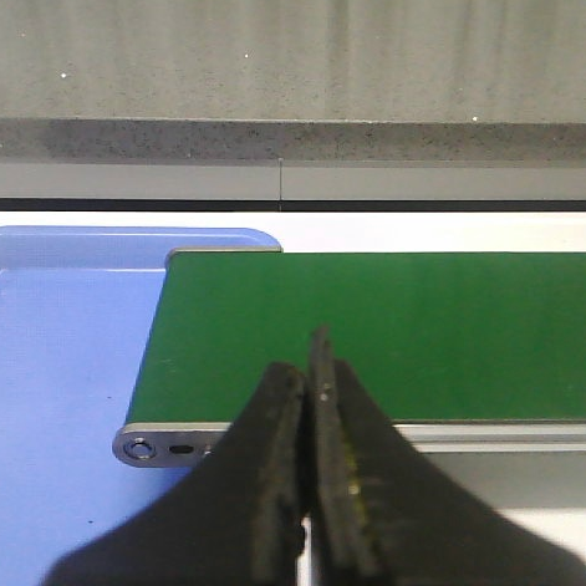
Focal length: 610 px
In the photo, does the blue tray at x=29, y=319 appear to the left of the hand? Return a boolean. true
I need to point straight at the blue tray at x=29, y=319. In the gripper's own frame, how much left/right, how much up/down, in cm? left by 19.9 centimetres / down by 12.7 centimetres
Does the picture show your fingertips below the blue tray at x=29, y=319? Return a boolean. true
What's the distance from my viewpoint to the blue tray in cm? approx. 45.6 centimetres
